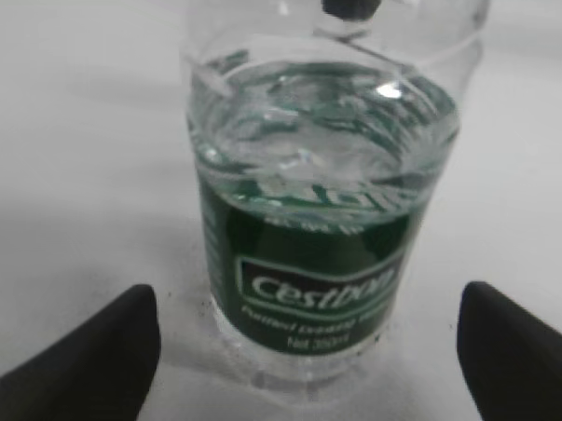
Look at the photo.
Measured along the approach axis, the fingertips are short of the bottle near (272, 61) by 207 millimetres.
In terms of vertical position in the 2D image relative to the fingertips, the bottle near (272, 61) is further up.
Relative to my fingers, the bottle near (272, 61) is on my left.
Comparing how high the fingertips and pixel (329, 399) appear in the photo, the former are higher.
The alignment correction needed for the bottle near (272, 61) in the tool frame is 21 millimetres left and 42 millimetres up.
